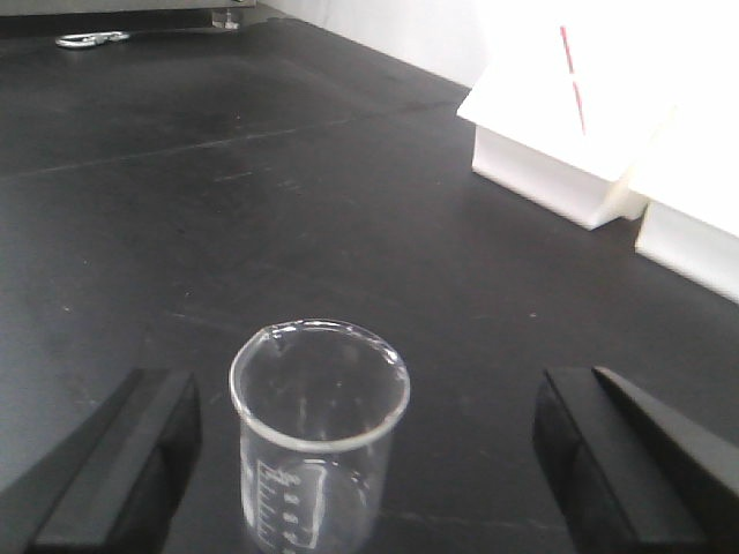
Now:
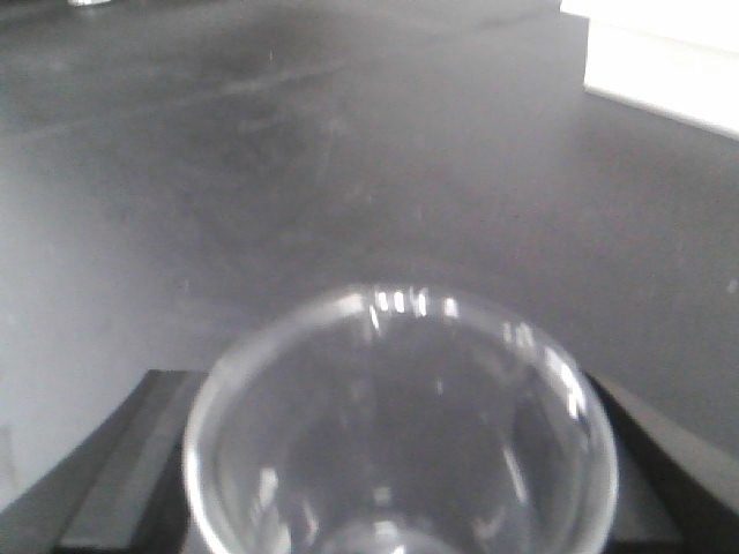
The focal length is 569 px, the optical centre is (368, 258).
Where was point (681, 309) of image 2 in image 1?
[500, 326]
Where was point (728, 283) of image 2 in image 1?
[530, 313]
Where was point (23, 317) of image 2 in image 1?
[75, 308]
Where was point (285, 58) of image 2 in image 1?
[249, 120]
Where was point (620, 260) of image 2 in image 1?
[471, 294]
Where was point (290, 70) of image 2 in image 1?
[253, 132]
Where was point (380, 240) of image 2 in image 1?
[319, 271]
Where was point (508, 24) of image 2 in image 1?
[426, 107]
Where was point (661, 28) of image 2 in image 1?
[518, 138]
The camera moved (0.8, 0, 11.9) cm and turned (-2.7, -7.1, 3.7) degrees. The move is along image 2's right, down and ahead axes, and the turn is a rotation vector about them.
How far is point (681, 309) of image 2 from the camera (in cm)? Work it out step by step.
Match in image 1: (500, 326)
Lens distortion: small
Without the rotation = (500, 326) rotated by (2.7, 7.1, -3.7) degrees = (580, 290)
Shift in x = 580 - 681 = -101 px
Pixels from centre = 580 - 368 = 212 px
Depth = (focal length * move right - pixels from centre * move ahead) / shift = (569 * 0.8 - 212 * 11.9) / (-101) = (455.2 - 2522.8) / (-101) = -2067.6 / (-101) = 20.5 cm
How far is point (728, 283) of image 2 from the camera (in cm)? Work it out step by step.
Match in image 1: (530, 313)
Lens distortion: small
Without the rotation = (530, 313) rotated by (2.7, 7.1, -3.7) degrees = (611, 275)
Shift in x = 611 - 728 = -117 px
Pixels from centre = 611 - 368 = 243 px
Depth = (focal length * move right - pixels from centre * move ahead) / shift = (569 * 0.8 - 243 * 11.9) / (-117) = (455.2 - 2891.7) / (-117) = -2436.5 / (-117) = 20.8 cm
